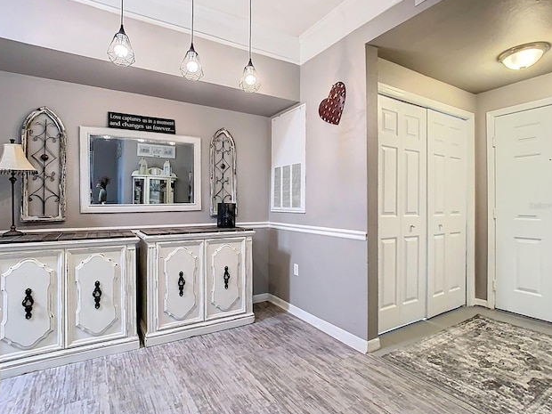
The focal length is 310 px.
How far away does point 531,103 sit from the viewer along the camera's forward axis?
3.04 m

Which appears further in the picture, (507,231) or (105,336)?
(507,231)

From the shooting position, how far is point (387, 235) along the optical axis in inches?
107

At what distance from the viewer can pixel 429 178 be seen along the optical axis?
3043mm

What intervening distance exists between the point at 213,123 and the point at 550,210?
3439 millimetres

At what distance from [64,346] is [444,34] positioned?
350 cm

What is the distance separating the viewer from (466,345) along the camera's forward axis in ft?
8.31

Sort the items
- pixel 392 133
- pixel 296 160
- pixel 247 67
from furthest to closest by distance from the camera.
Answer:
1. pixel 296 160
2. pixel 392 133
3. pixel 247 67

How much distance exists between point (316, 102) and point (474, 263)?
2.53m

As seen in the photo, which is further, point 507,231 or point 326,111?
point 507,231

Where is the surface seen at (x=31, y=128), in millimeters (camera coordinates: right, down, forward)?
(-1997, -641, 2560)

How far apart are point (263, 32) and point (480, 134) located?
2.60m

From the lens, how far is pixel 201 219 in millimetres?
3365

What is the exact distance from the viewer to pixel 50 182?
2.64 m

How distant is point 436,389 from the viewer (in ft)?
6.34

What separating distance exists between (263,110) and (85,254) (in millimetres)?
2241

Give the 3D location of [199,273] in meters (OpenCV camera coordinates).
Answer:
(-0.68, 0.59, 2.79)

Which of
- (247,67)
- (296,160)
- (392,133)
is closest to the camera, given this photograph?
(247,67)

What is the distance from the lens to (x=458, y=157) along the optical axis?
3338mm

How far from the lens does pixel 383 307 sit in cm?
270

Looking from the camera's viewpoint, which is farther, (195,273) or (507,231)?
(507,231)

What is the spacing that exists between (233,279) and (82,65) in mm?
2143

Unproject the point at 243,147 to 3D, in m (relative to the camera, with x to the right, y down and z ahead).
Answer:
(-0.37, -0.69, 3.58)
